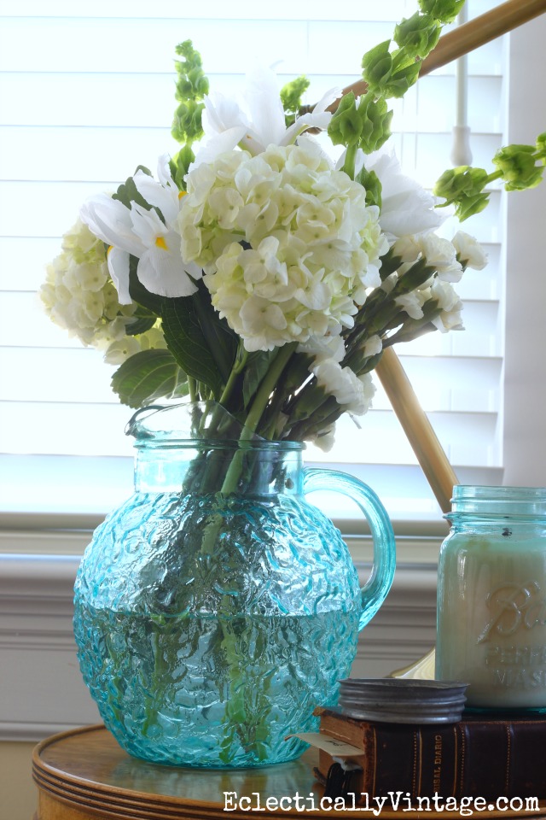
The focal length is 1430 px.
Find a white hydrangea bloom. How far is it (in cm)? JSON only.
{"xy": [281, 243], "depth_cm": 80.3}
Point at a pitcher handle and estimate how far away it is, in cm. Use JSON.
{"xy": [377, 532], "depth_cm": 97.7}
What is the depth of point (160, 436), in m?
0.92
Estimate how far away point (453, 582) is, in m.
0.90
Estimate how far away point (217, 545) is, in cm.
87.4
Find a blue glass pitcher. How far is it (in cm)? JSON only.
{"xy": [223, 594], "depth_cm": 86.0}
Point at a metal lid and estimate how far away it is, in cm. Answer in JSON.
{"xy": [403, 700], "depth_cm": 80.3}
